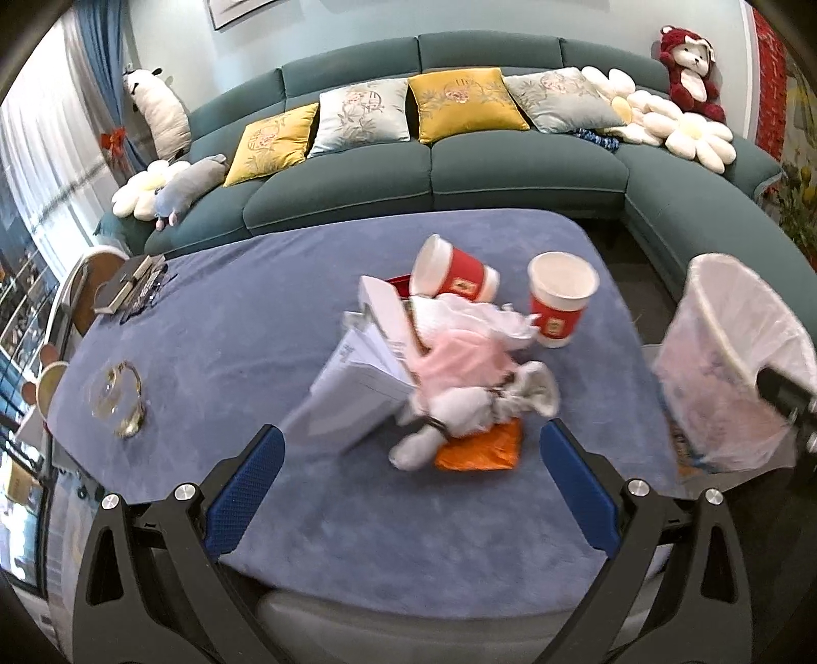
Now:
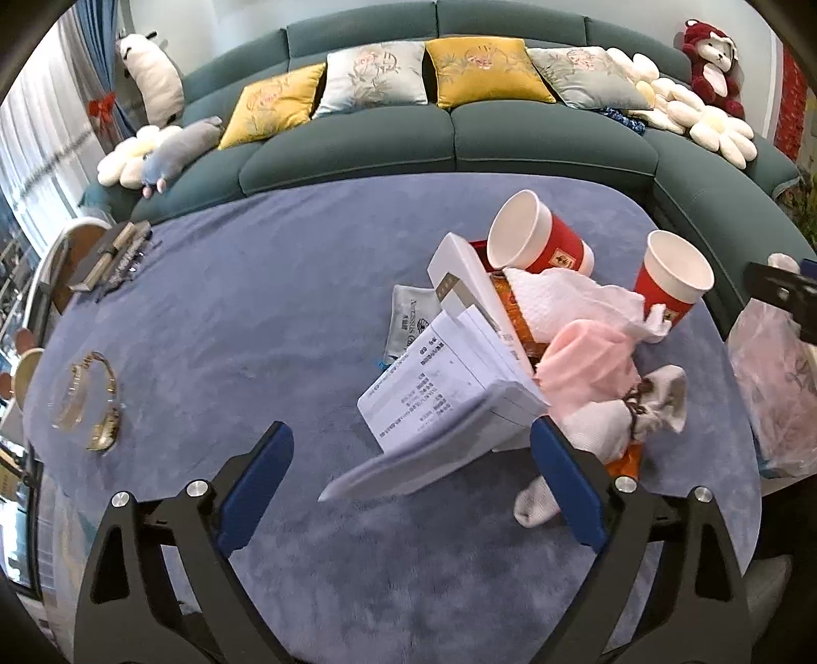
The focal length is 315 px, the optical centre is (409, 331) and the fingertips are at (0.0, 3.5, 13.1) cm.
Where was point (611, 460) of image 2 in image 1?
[471, 432]
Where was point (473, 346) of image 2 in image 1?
[369, 350]
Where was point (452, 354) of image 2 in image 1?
[357, 355]
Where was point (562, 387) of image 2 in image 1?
[433, 376]
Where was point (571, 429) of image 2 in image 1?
[435, 405]
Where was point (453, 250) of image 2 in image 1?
[364, 288]
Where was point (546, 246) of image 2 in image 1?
[446, 277]
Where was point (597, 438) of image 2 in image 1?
[452, 412]
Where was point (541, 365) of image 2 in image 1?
[421, 362]
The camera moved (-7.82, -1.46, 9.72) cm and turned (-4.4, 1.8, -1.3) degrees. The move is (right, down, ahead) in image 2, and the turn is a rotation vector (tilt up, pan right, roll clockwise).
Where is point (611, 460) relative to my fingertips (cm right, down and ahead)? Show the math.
Match in image 1: (471, 432)
Lens distortion: too large to triangulate
Depth by eye ~ 14.6 cm
Right of the camera ~ 11.9 cm
Down from the camera ~ 7.6 cm
Offset = (right, down, depth) - fingertips = (11.9, 7.6, 14.6) - (0.0, 3.5, 13.1) = (11.9, 4.1, 1.5) cm
Between the fingers? no
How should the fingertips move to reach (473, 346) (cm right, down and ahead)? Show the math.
Match in image 1: (369, 350)
Lens distortion: small
Without the rotation = (369, 350) rotated by (4.4, -1.8, 1.3) degrees = (359, 325)
Shift in x = 359 - 473 = -114 px
Pixels from centre = 359 - 409 = -50 px
Depth = (focal length * move right - pixels from centre * move ahead) / shift = (315 * (-7.82) - (-50) * 9.72) / (-114) = (-2463.3 - (-486)) / (-114) = -1977.3 / (-114) = 17.3 cm
Right of the camera = (x - centre x) * depth / focal length = (473 - 409) * 17.3 / 315 = 3.5 cm
Down from the camera = (y - centre y) * depth / focal length = (346 - 331) * 17.3 / 315 = 0.8 cm
Offset = (right, down, depth) - fingertips = (3.5, 0.8, 17.3) - (0.0, 3.5, 13.1) = (3.5, -2.7, 4.2) cm
Between the fingers? no
